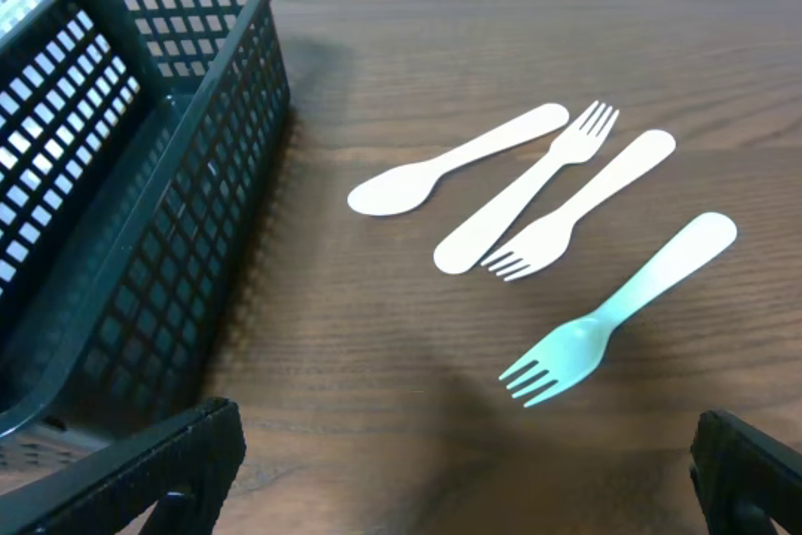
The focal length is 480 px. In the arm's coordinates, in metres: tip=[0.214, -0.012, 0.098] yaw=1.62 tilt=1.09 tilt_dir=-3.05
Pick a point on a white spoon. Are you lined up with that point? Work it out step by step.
White spoon: pixel (453, 158)
Going straight down, the gripper lands: below the image
Offset right in the image ~ -0.016 m
Offset up in the image ~ 0.212 m
Image right, in the arm's axes = (cos(yaw), sin(yaw)) = (cos(1.62), sin(1.62)) = (-0.049, 0.999)
Image up, in the arm's axes = (-sin(yaw), cos(yaw)) = (-0.999, -0.049)
Move = offset right * image right + offset up * image up = -0.016 * (-0.049, 0.999) + 0.212 * (-0.999, -0.049) = (-0.211, -0.026) m
Goal = tip + move = (0.214, -0.012) + (-0.211, -0.026) = (0.003, -0.038) m
Length of the move = sqrt((-0.211)**2 + (-0.026)**2) = 0.213 m
Lined up (within 0.02 m)? 0.213 >= 0.02, so no
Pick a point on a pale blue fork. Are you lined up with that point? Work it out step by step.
Pale blue fork: pixel (617, 309)
Going straight down, the gripper lands: below the image
Offset right in the image ~ 0.067 m
Offset up in the image ~ 0.100 m
Image right, in the arm's axes = (cos(yaw), sin(yaw)) = (cos(1.62), sin(1.62)) = (-0.049, 0.999)
Image up, in the arm's axes = (-sin(yaw), cos(yaw)) = (-0.999, -0.049)
Move = offset right * image right + offset up * image up = 0.067 * (-0.049, 0.999) + 0.100 * (-0.999, -0.049) = (-0.103, 0.062) m
Goal = tip + move = (0.214, -0.012) + (-0.103, 0.062) = (0.111, 0.050) m
Length of the move = sqrt((-0.103)**2 + 0.062**2) = 0.120 m
Lined up (within 0.02 m)? 0.120 >= 0.02, so no
